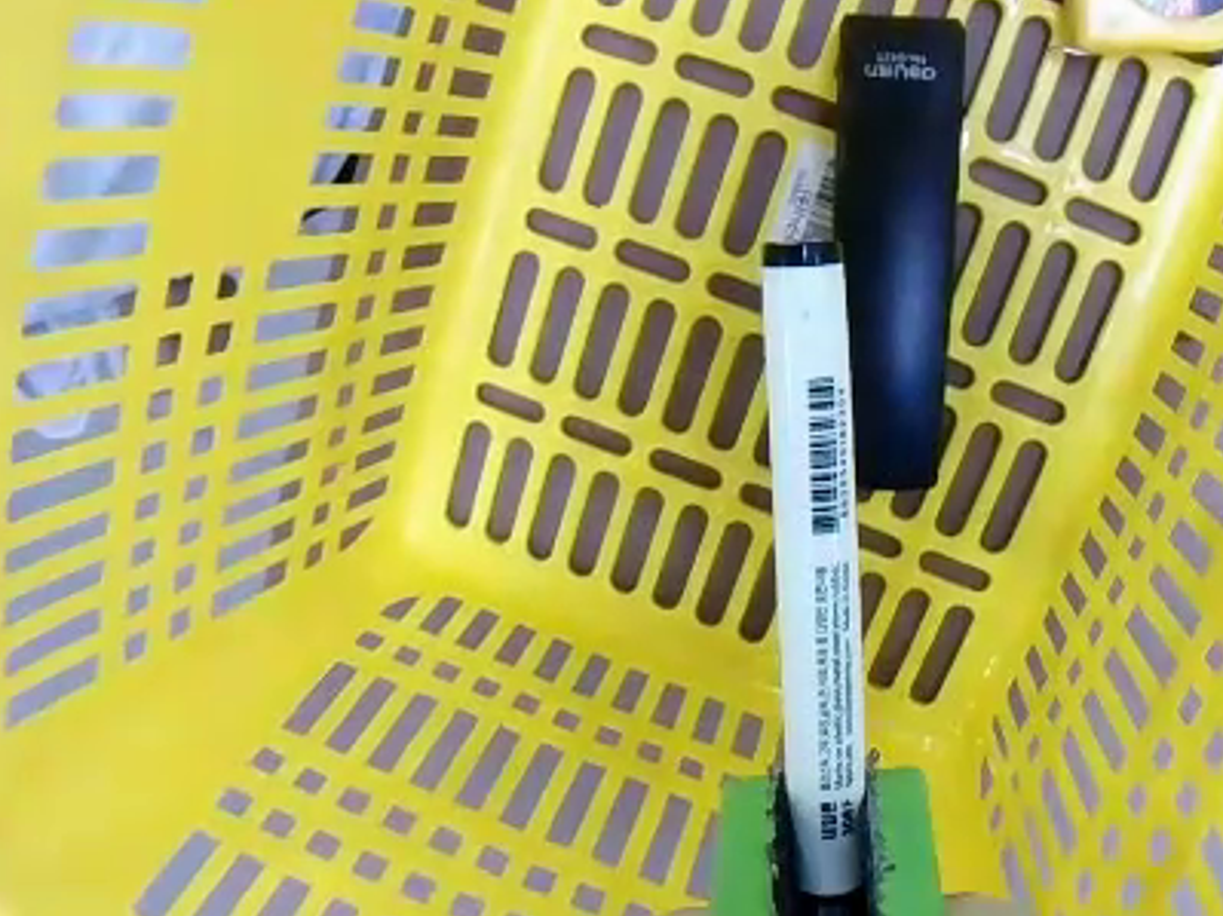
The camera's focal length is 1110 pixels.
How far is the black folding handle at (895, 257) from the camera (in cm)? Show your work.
Real size ≈ 11.0 cm
Opposite edges: (886, 492), (905, 18)
Apparent size = √((905 - 886)² + (492 - 18)²) = 474 px
Distance = focal length · real size / apparent size = 1110 · 11.0 / 474 = 25.8 cm
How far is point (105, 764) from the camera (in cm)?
21.4
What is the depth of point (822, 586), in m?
0.131
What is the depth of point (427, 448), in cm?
32.4
